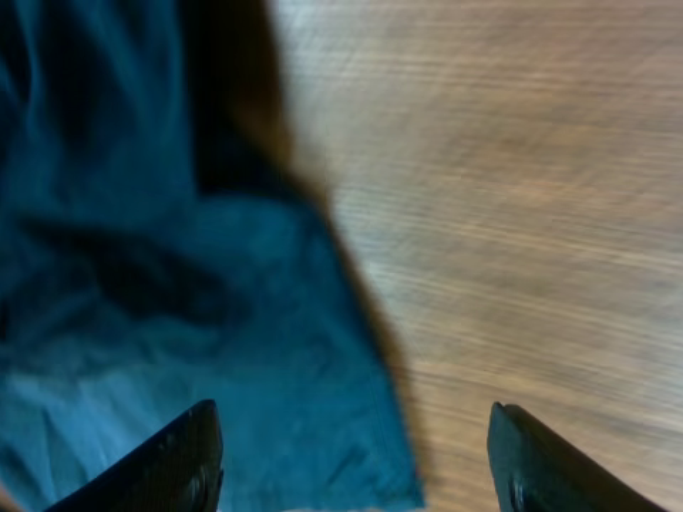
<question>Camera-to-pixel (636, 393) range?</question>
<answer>12.8cm</answer>
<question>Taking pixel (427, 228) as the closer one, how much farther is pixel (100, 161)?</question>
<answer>3.4cm</answer>
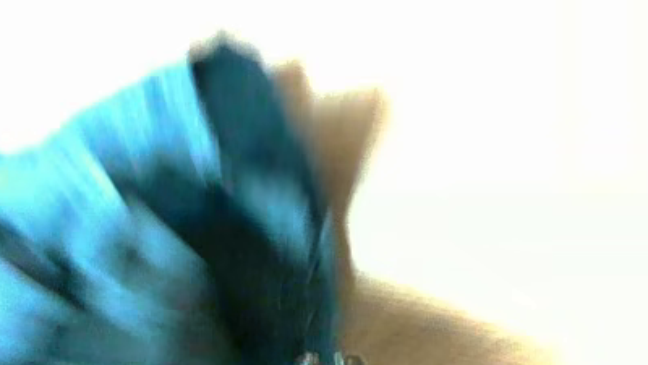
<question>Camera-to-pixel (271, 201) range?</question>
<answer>19.0cm</answer>
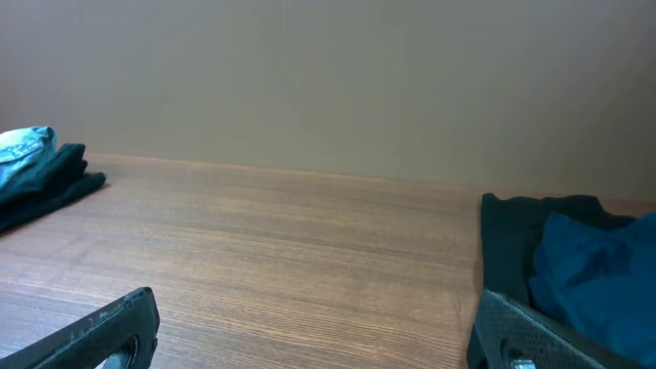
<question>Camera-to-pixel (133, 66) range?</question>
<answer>62.3cm</answer>
